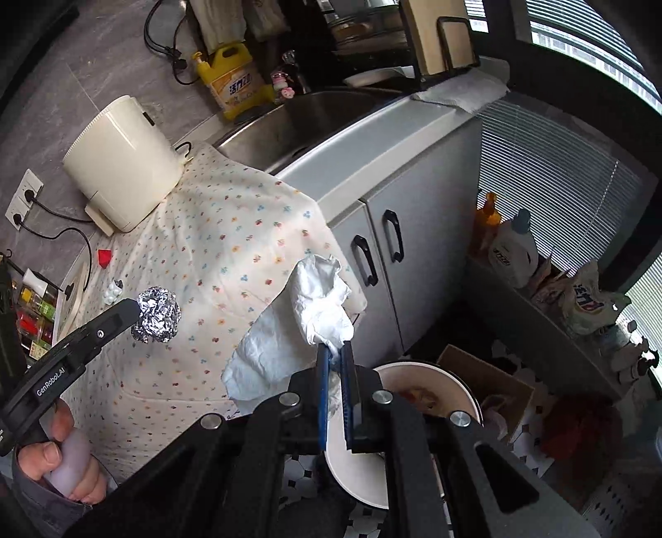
Taking depth into account, what's the distance between pixel column 308, row 171 and pixel column 387, row 379, in millimetres? Leave out the unit.
348
Depth estimate for pixel column 296, row 327, please. In millimetres, please. Leave out the unit.
136
does the camera sit more than 270 mm from pixel column 266, row 380
(yes/no)
No.
Estimate the real-world distance between pixel column 296, row 327 and pixel column 340, row 205. In millimetres, please. Leave out the unit.
179
Okay, pixel column 437, row 194 versus pixel column 236, row 144: which one's closer to the camera?
pixel column 437, row 194
Along the viewing direction, how far away is pixel column 387, row 379, in millimetres? Leave out the unit.
409
